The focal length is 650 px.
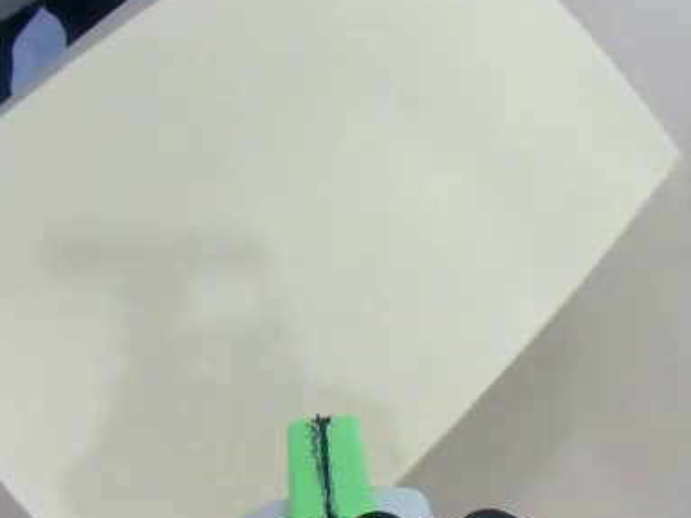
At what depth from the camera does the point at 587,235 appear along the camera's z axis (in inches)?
11.49

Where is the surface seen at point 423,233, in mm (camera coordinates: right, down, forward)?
(32, -10, 271)

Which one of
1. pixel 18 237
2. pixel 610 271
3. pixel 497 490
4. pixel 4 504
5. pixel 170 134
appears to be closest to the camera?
pixel 18 237

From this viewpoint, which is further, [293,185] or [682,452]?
[682,452]

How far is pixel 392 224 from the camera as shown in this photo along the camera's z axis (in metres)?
0.268

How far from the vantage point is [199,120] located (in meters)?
0.254

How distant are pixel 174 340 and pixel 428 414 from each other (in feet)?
0.346

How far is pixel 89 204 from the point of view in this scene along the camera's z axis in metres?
0.238

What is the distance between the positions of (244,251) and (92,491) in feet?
0.359

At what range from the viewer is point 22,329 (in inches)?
8.84

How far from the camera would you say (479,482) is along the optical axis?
15.31 inches

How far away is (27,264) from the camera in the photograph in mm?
228

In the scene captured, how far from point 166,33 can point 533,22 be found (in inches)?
6.90

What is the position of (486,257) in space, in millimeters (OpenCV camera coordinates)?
(60, -1, 277)

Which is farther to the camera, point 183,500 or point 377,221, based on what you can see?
point 377,221

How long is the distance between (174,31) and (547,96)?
0.569 ft

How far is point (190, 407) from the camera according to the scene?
23.7cm

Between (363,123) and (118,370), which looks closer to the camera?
(118,370)

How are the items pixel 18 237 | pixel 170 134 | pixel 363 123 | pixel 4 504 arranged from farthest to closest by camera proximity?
pixel 4 504 → pixel 363 123 → pixel 170 134 → pixel 18 237

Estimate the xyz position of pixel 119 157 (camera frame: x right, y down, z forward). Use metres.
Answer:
(-0.087, -0.040, 0.243)

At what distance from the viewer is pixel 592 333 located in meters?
0.423

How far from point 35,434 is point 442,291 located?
171 mm

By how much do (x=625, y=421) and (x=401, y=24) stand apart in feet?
1.014
